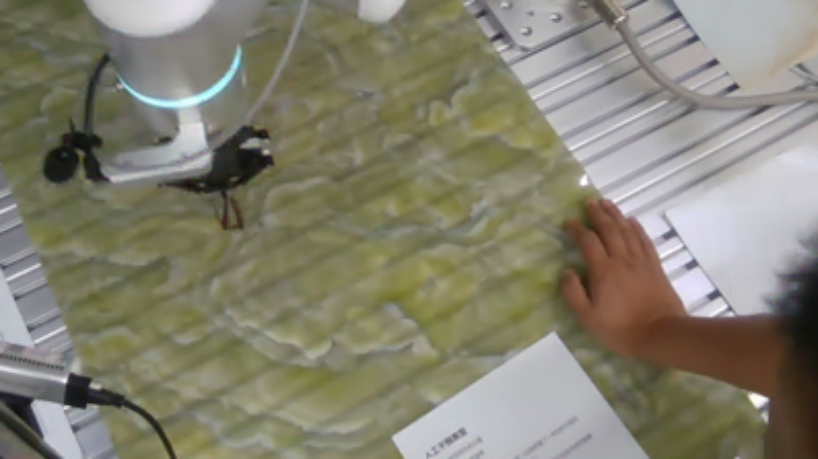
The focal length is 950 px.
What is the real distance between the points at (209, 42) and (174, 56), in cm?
2.8
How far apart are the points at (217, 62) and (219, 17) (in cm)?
5.0
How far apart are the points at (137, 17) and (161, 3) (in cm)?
2.1
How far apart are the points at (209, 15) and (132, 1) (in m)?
0.066
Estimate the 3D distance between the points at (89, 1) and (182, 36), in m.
0.065
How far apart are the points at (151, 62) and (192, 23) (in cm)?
5.0
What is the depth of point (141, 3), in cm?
59.6
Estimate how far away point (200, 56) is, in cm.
67.8
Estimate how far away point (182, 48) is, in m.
0.656
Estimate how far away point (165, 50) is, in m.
0.651
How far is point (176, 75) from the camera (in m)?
0.685
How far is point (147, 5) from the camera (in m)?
0.599
